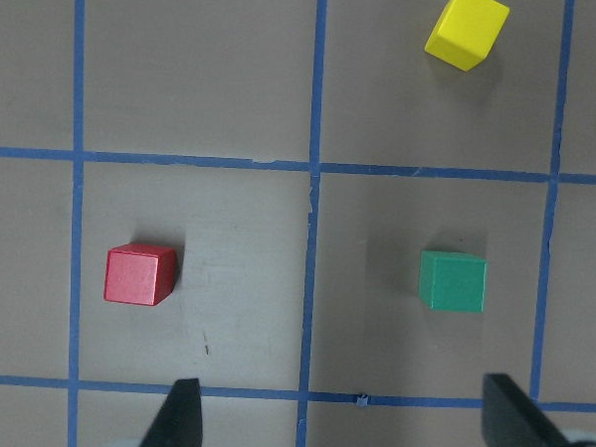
Between the spot at pixel <537, 432> and the spot at pixel <414, 112>, which is further from where the shot was taken? Answer in a sentence.
I think the spot at pixel <414, 112>.
How far into the scene is the spot at pixel <151, 244>, counting from the camera (cm)? Answer in a sentence.
Its depth is about 46.8 centimeters.
i need the depth for the spot at pixel <469, 414>
Report lengths in cm. Tell me briefly.
Roughly 47.6 centimeters.
camera to the spot at pixel <511, 10> distance pls
Report lengths in cm. Answer in a sentence.
The camera is 44.8 centimeters from the spot at pixel <511, 10>.
Has the spot at pixel <109, 306> got more than 100 centimeters of space between it and the camera?
nope
Depth estimate for the spot at pixel <16, 374>, please. Report lengths in cm. Tell me briefly.
Close to 47.8 centimeters.
